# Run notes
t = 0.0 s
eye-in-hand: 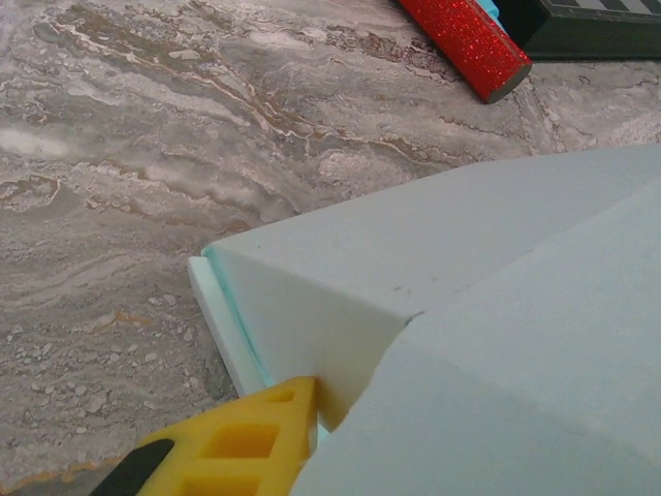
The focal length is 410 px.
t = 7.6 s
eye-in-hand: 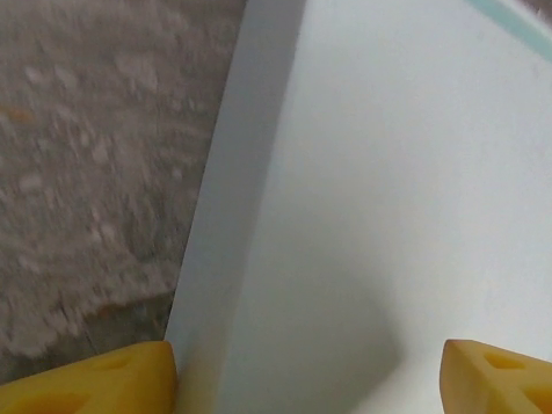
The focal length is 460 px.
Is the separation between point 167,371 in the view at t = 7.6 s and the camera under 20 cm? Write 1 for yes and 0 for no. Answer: 1
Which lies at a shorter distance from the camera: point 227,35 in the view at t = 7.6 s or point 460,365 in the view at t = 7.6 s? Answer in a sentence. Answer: It's point 460,365 in the view at t = 7.6 s.
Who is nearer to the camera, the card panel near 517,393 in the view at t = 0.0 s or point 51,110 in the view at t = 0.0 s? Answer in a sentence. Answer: The card panel near 517,393 in the view at t = 0.0 s sits closer.
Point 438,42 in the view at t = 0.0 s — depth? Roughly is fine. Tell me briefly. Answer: Estimated at 30 cm.
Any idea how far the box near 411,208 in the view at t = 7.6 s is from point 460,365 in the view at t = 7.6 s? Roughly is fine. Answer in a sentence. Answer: It comes to 3 cm.
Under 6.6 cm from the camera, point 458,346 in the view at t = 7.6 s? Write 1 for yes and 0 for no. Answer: 0
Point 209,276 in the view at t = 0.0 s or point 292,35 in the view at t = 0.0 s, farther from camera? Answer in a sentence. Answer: It would be point 292,35 in the view at t = 0.0 s.
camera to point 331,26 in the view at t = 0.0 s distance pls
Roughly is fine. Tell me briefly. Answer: Close to 29 cm.
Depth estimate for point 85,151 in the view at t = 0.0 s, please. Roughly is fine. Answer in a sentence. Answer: Point 85,151 in the view at t = 0.0 s sits about 18 cm away.
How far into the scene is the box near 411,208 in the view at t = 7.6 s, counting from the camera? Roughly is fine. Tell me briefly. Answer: Depth: 10 cm.
